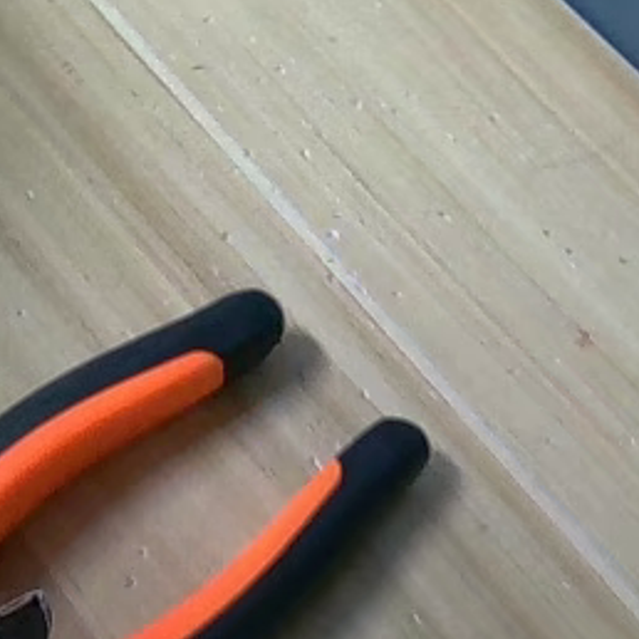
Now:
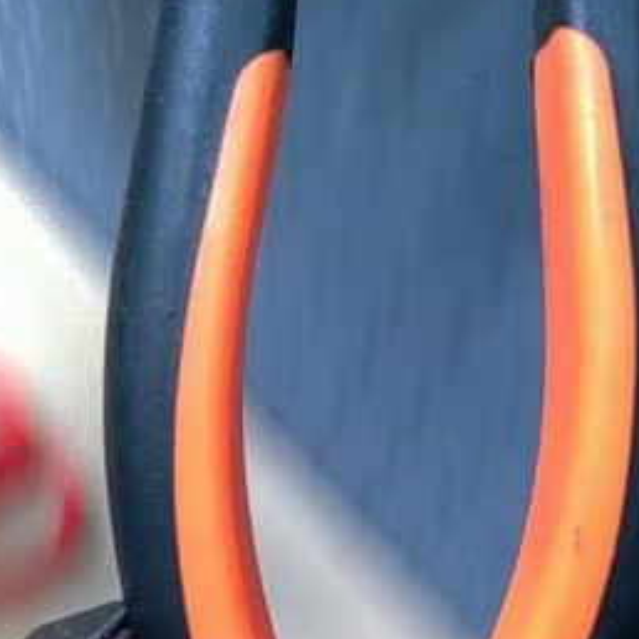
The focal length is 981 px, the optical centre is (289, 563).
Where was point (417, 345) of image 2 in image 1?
out of view
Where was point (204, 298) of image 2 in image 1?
moved
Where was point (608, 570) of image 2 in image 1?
moved
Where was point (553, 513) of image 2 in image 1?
moved
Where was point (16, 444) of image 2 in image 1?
out of view
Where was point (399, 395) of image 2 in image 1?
out of view
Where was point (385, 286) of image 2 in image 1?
out of view
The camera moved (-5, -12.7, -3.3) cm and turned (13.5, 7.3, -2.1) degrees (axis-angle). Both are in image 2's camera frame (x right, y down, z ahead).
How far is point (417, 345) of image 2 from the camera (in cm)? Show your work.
Same point in image 1: out of view, so can't triangulate
Depth by eye: about 28.3 cm
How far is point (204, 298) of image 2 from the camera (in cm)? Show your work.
Same point in image 1: it moved, so can't triangulate
Depth by eye: about 8.6 cm
